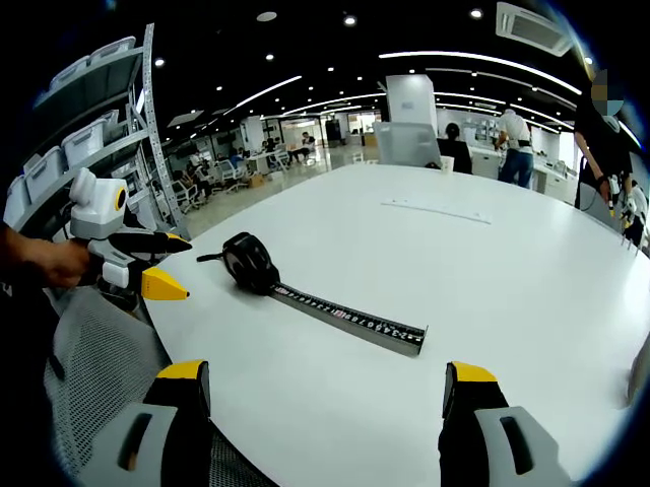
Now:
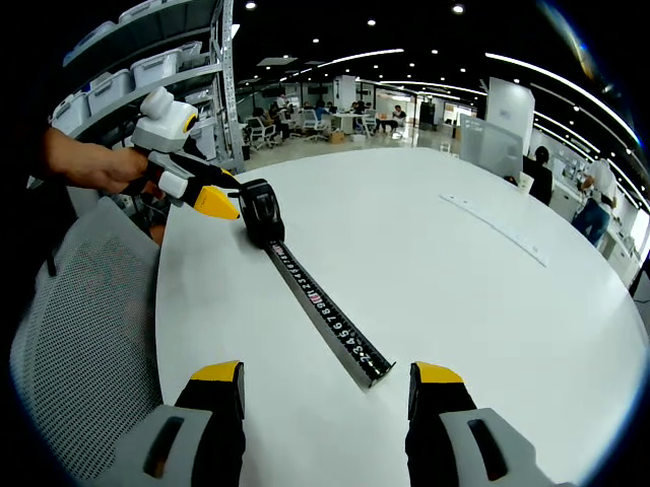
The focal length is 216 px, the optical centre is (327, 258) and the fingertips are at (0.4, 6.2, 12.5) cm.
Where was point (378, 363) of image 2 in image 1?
[415, 334]
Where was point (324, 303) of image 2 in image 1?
[349, 314]
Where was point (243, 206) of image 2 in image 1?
[234, 262]
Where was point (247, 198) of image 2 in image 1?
[239, 253]
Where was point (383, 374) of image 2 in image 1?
[422, 339]
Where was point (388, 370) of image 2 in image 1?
[424, 335]
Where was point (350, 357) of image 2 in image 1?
[393, 340]
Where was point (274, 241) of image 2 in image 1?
[273, 285]
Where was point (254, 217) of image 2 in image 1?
[251, 268]
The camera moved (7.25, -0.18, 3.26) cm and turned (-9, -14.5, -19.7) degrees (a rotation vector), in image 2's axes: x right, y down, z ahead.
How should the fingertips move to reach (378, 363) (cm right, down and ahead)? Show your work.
Match in image 1: (415, 334)
Lens distortion: small
Without the rotation = (415, 334) rotated by (9, 14.5, 19.7) degrees = (450, 341)
Shift in x = 450 - 378 = 72 px
Pixels from centre = 450 - 327 = 123 px
Depth = (focal length × move right - pixels from centre × move ahead) / shift = (216 × 7.25 - 123 × 3.26) / 72 = (1566 - 400.98) / 72 = 1165.02 / 72 = 16.2 cm
Right of the camera ≈ 4.2 cm
Down from the camera ≈ 8.8 cm
Offset = (right, down, depth) - fingertips = (4.2, 8.8, 16.2) - (0.4, 6.2, 12.5) = (3.8, 2.6, 3.7) cm
Between the fingers? no
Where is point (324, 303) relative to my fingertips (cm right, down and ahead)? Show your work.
Match in image 1: (349, 314)
Lens distortion: small
Without the rotation = (349, 314) rotated by (9, 14.5, 19.7) degrees = (389, 295)
Shift in x = 389 - 324 = 65 px
Pixels from centre = 389 - 327 = 62 px
Depth = (focal length × move right - pixels from centre × move ahead) / shift = (216 × 7.25 - 62 × 3.26) / 65 = (1566 - 202.12) / 65 = 1363.88 / 65 = 21.0 cm
Right of the camera = (x - centre x) × depth / focal length = (324 - 327) × 21.0 / 216 = -0.3 cm
Down from the camera = (y - centre y) × depth / focal length = (303 - 258) × 21.0 / 216 = 4.4 cm
Offset = (right, down, depth) - fingertips = (-0.3, 4.4, 21.0) - (0.4, 6.2, 12.5) = (-0.7, -1.8, 8.5) cm
Between the fingers? no
